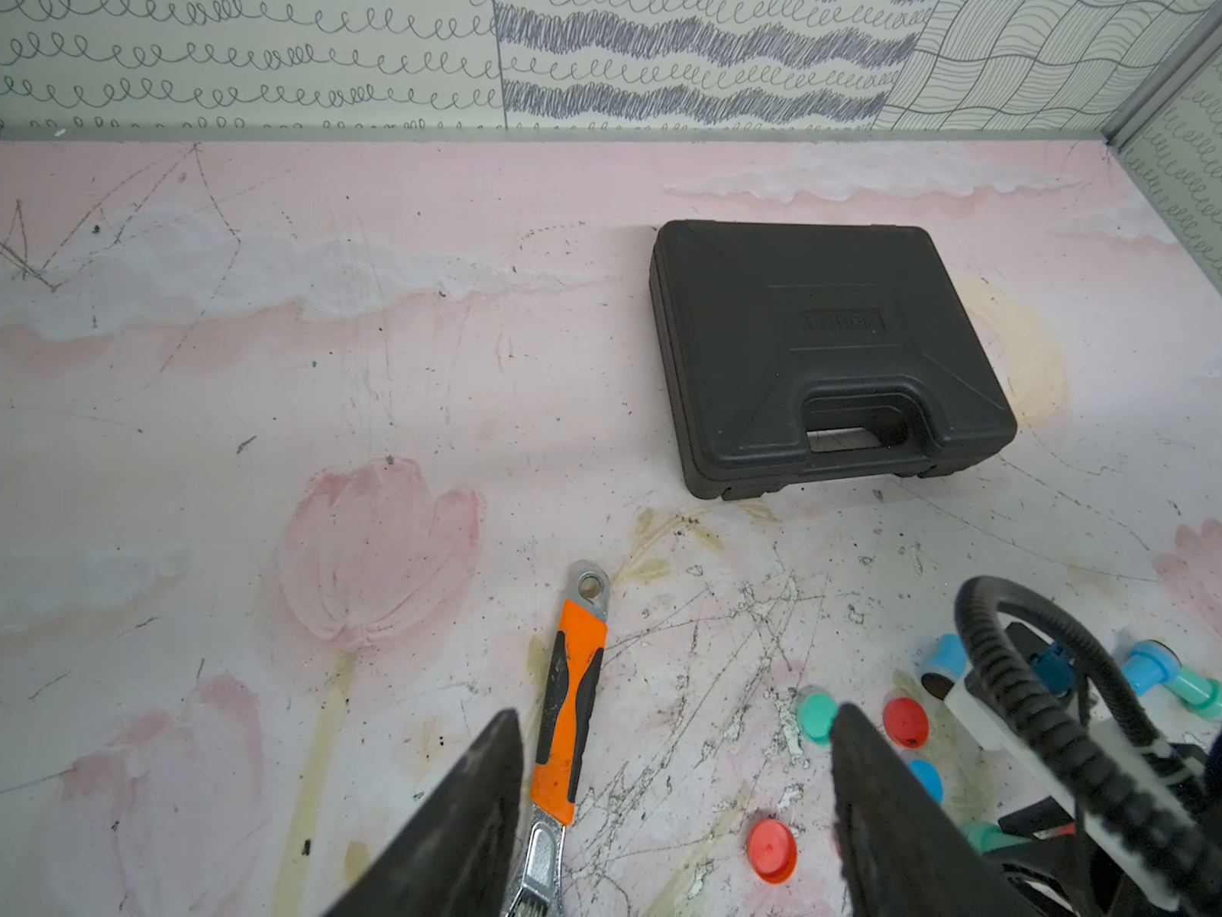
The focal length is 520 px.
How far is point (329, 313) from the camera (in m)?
0.359
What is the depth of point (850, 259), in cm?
38.7
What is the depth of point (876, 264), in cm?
39.0
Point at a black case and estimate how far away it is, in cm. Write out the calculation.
Position in the image: (813, 322)
Edges: (818, 225), (847, 476)
Apparent size = sqrt((847 - 818)^2 + (476 - 225)^2) = 253 px
Physical size ≈ 18.4 cm
Depth = focal length * physical size / apparent size = 520 * 18.4 / 253 = 37.8 cm
